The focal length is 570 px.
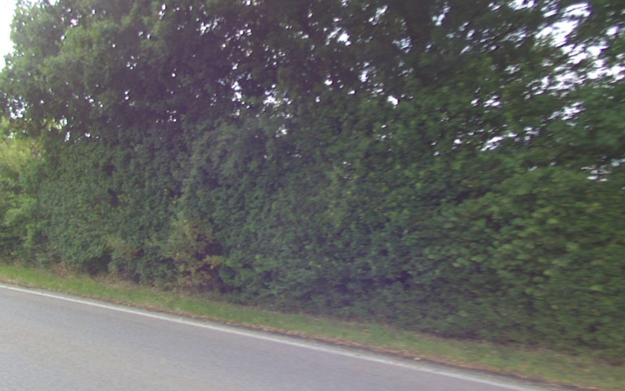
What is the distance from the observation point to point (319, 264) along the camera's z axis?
28.3ft

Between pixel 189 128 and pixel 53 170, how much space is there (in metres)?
4.90

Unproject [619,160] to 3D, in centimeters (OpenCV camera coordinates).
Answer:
(326, -37, 669)

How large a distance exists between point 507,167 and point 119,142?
7453mm

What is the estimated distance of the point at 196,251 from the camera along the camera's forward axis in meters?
9.67

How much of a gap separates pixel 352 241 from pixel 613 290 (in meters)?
3.15

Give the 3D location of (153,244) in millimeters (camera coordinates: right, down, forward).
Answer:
(-3059, 918, 10569)

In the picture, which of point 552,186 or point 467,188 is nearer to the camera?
point 552,186

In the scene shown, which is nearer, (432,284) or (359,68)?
(432,284)

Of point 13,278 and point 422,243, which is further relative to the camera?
point 13,278

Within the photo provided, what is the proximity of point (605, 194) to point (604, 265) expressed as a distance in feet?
2.46

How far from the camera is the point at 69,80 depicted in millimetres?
11191

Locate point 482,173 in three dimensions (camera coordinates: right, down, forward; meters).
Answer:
(2.03, -0.25, 7.26)

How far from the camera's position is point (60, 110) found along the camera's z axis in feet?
38.4

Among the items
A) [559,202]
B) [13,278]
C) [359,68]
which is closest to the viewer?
[559,202]

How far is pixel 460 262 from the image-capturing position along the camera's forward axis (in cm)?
748

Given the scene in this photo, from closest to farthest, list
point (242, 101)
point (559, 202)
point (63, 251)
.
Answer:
point (559, 202), point (242, 101), point (63, 251)

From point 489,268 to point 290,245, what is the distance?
2.88 metres

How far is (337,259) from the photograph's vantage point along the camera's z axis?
8.49m

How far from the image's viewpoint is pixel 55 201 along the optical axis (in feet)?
40.8

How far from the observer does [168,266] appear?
1056cm

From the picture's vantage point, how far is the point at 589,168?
6.58m

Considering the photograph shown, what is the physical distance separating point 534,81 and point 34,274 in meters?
9.93
